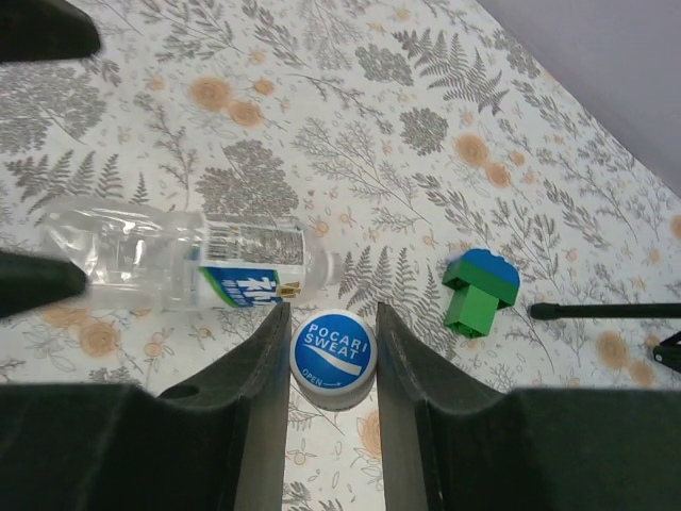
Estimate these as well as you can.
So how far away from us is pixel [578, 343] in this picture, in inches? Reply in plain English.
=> Pixel [578, 343] is at a depth of 17.0 inches.
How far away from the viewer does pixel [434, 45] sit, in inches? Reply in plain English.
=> The distance between the lens and pixel [434, 45] is 19.9 inches.
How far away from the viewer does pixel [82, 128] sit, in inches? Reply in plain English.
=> The camera sees pixel [82, 128] at a depth of 15.1 inches.
